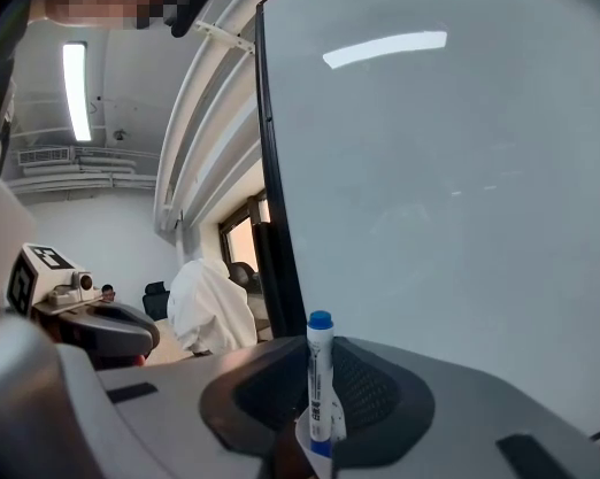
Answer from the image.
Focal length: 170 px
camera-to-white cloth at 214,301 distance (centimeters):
71.3
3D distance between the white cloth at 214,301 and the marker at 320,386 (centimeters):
75.3
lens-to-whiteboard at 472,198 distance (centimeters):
7.5
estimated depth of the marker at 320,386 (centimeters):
9.5
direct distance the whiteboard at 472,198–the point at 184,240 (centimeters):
322.9
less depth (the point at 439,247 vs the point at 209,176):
point at 439,247
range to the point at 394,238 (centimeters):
10.5
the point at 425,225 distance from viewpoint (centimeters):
9.3
